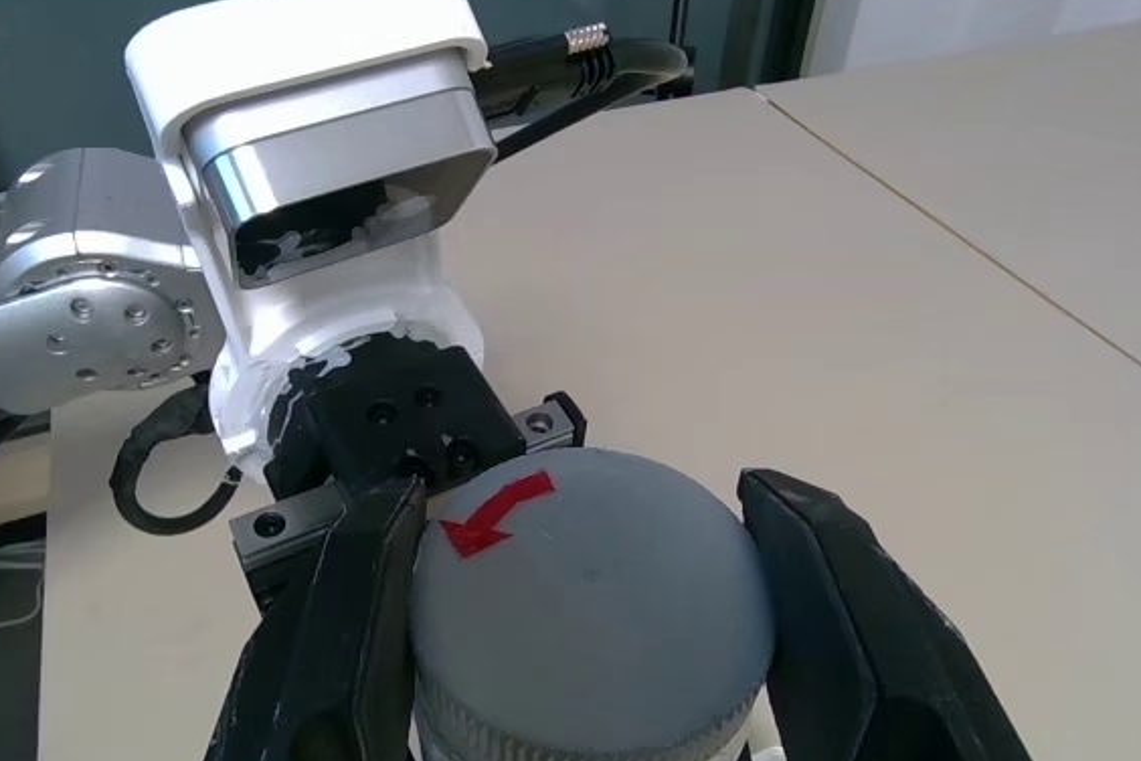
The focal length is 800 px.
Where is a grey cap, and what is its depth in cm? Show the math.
Location: (593, 600)
Edge pixels: (413, 640), (773, 640)
Size in the image = 773 − 413 = 360 px
Real size ≈ 4.7 cm
Depth = focal length × real size / size in the image = 800 × 4.7 / 360 = 10.4 cm
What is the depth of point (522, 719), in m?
0.10
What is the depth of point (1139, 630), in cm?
33.6
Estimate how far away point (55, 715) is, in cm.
32.2
